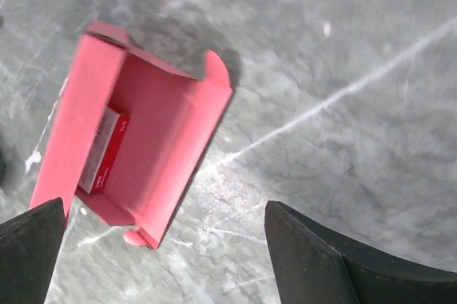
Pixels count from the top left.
Check whether the camera can see a small red-and-white carton. Answer yes or no.
=> yes
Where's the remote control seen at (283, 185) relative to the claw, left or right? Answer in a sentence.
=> I can't answer that: there isn't a remote control in the photo.
